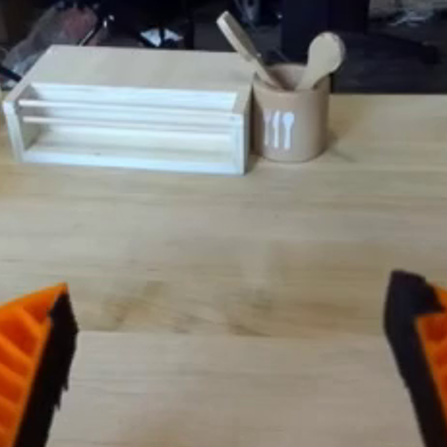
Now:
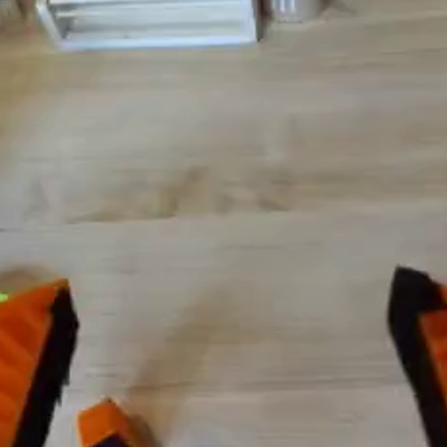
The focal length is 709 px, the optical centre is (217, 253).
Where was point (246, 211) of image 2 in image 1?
[213, 333]
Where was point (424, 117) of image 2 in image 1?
[437, 257]
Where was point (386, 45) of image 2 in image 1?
[389, 190]
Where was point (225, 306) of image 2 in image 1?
[170, 443]
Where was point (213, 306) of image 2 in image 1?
[153, 442]
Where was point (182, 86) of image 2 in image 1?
[153, 204]
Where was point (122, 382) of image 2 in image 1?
out of view
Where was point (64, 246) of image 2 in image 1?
out of view
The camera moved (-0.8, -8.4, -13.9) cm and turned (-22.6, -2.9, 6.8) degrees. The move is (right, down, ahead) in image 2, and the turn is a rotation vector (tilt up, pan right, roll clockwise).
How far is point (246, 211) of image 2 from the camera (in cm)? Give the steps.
Match in image 1: (213, 333)
Lens distortion: small
Without the rotation = (213, 333) rotated by (22.6, 2.9, -6.8) degrees = (242, 46)
Shift in y = 46 − 211 = -165 px
Pixels from centre = 46 − 253 = -207 px
Depth = (focal length × move down − pixels from centre × move ahead) ÷ shift = (709 × (-8.4) − (-207) × (-13.9)) ÷ (-165) = (-5955.6 − 2877.3) ÷ (-165) = -8832.9 ÷ (-165) = 53.5 cm
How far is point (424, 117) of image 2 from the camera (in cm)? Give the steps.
Match in image 1: (437, 257)
Lens distortion: small
Without the rotation = (437, 257) rotated by (22.6, 2.9, -6.8) degrees = (480, -72)
Shift in y = -72 − 117 = -189 px
Pixels from centre = -72 − 253 = -325 px
Depth = (focal length × move down − pixels from centre × move ahead) ÷ shift = (709 × (-8.4) − (-325) × (-13.9)) ÷ (-189) = (-5955.6 − 4517.5) ÷ (-189) = -10473.1 ÷ (-189) = 55.4 cm
